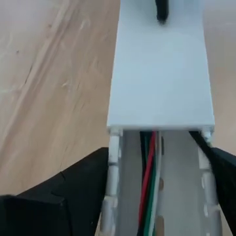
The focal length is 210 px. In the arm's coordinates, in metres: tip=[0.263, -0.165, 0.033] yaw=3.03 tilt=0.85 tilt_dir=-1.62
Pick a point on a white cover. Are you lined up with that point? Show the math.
White cover: at (160, 72)
Spot straight below the gripper: (152, 162)
Error right in the image: about 0.005 m
Error up in the image: about 0.036 m
Image right, in the arm's axes = (cos(yaw), sin(yaw)) = (cos(3.03), sin(3.03)) = (-0.994, 0.111)
Image up, in the arm's axes = (-sin(yaw), cos(yaw)) = (-0.111, -0.994)
Move = error right * image right + error up * image up = 0.005 * (-0.994, 0.111) + 0.036 * (-0.111, -0.994) = (-0.009, -0.035) m
Goal = tip + move = (0.263, -0.165) + (-0.009, -0.035) = (0.254, -0.200) m
Distance to move = sqrt((-0.009)^2 + (-0.035)^2) = 0.036 m
Lined up (within 0.02 m)? 0.036 >= 0.02, so no
